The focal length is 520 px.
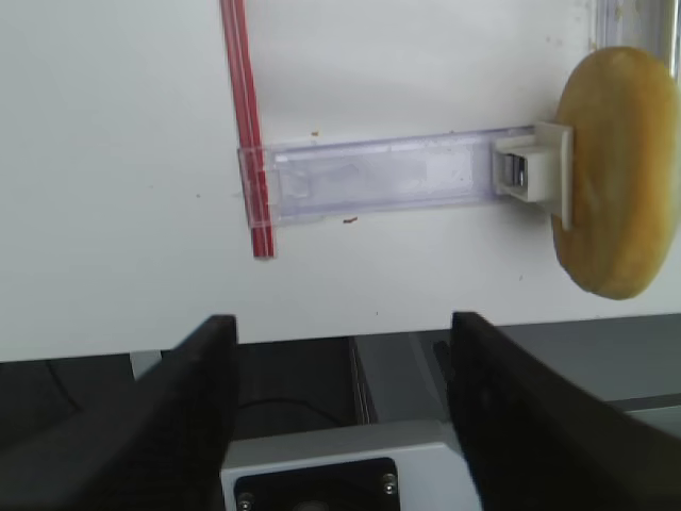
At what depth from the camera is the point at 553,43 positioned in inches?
9.43

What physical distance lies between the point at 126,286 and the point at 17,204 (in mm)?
64

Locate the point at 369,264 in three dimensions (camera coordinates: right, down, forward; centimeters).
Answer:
(1.4, 1.8, 26.7)

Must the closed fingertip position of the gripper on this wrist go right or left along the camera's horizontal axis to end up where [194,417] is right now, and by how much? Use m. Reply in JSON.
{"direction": "left", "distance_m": 0.026}

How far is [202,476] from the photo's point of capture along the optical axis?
93 millimetres

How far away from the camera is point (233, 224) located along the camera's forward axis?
0.259 metres

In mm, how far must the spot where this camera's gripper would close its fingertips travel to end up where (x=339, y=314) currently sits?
154

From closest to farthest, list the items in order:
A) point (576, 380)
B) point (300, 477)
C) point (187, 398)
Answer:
point (187, 398) < point (300, 477) < point (576, 380)

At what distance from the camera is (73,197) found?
255 millimetres

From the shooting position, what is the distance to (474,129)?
24.9cm

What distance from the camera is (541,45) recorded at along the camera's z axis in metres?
0.240

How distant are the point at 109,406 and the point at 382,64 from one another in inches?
7.82

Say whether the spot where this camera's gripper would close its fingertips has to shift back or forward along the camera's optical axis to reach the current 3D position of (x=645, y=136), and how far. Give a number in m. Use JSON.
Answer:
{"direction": "forward", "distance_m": 0.039}

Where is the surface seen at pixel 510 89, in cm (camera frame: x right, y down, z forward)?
(7.9, -6.5, 24.5)

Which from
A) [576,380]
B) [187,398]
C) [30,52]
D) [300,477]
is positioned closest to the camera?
[187,398]

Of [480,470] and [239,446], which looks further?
[239,446]

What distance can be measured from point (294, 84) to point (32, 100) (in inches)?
4.75

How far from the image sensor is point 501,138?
9.73 inches

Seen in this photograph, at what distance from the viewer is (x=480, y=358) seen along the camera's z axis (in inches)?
3.80

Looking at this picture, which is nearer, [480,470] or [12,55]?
[480,470]

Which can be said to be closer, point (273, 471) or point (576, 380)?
point (273, 471)

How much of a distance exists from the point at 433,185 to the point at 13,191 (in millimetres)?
203

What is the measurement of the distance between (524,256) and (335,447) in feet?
0.454

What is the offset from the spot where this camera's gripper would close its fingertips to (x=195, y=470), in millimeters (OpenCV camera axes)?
(-26, 12, -33)

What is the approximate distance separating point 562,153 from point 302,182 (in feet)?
0.383

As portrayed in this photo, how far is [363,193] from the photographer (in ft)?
0.841

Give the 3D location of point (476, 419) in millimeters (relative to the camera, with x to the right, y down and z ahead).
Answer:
(26, 36, 101)
